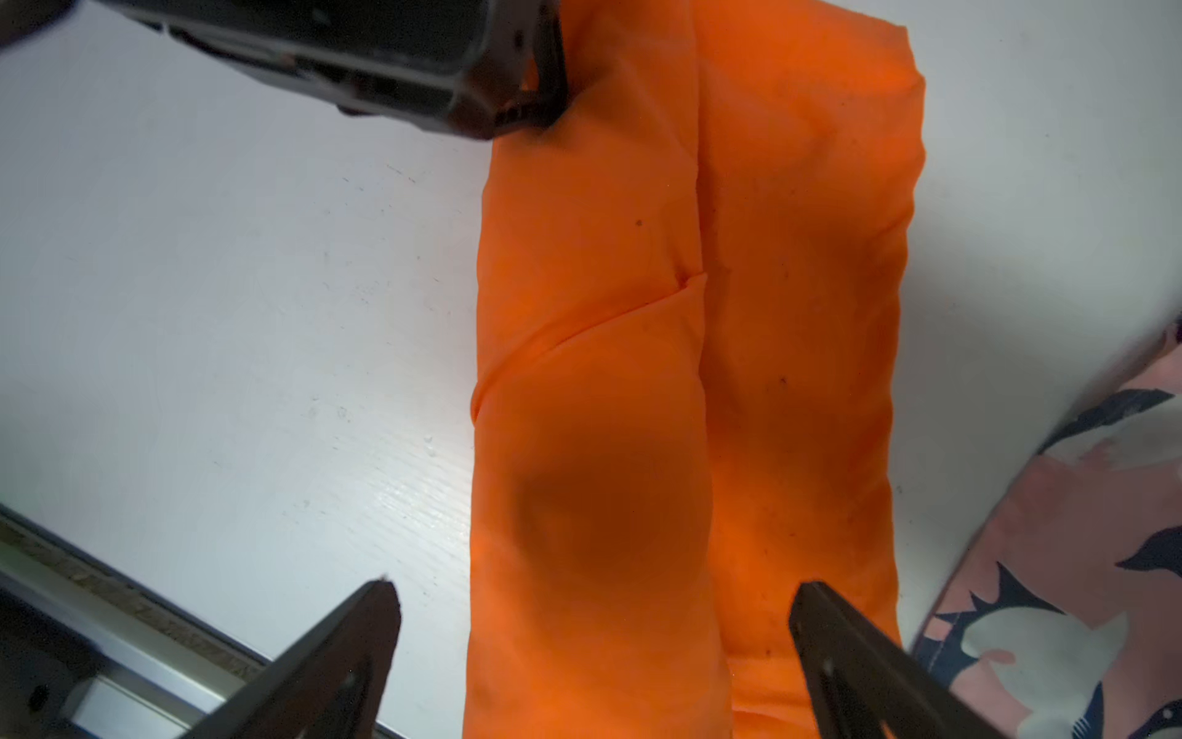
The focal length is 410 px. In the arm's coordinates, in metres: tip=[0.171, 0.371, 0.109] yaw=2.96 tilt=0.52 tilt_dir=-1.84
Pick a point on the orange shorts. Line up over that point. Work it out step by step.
Orange shorts: at (690, 319)
Where the gripper would land: (588, 544)
Offset right in the image: about 0.037 m
Offset up in the image: about 0.069 m
Image right, in the arm's axes = (cos(yaw), sin(yaw)) = (cos(2.96), sin(2.96)) = (-0.984, 0.181)
Image up, in the arm's axes = (-sin(yaw), cos(yaw)) = (-0.181, -0.984)
Move = offset right * image right + offset up * image up = 0.037 * (-0.984, 0.181) + 0.069 * (-0.181, -0.984) = (-0.049, -0.061) m
New position = tip + move = (0.171, 0.371) + (-0.049, -0.061) = (0.122, 0.310) m
Length of the move = sqrt((-0.049)^2 + (-0.061)^2) = 0.078 m
Lined up already (within 0.02 m)? 0.078 >= 0.02, so no
